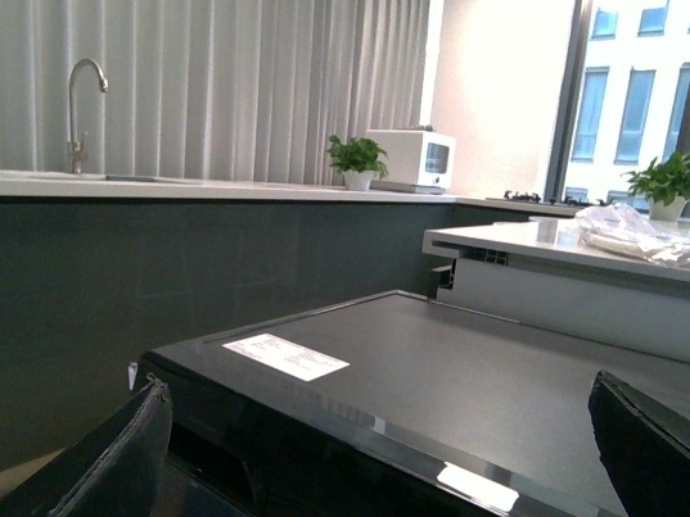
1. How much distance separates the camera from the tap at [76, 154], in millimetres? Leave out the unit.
1679
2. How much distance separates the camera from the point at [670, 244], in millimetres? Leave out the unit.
710
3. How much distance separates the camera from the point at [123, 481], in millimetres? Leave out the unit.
78
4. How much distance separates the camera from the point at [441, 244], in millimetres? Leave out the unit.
875
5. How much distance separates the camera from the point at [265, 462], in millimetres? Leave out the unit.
402
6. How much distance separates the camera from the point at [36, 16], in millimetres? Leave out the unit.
1571
